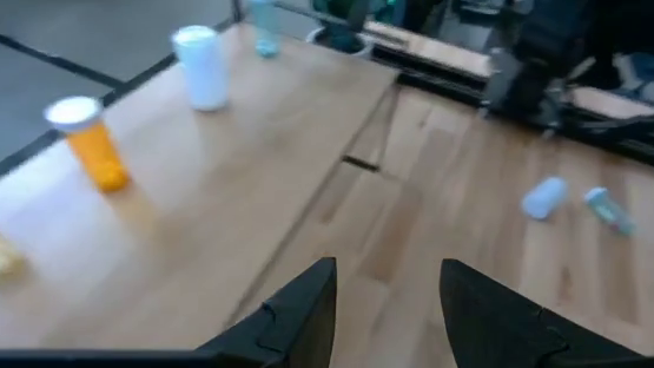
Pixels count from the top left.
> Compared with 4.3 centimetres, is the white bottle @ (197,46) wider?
No.
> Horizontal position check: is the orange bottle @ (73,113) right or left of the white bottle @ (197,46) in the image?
left
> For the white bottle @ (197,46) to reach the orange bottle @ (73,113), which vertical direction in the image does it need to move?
down
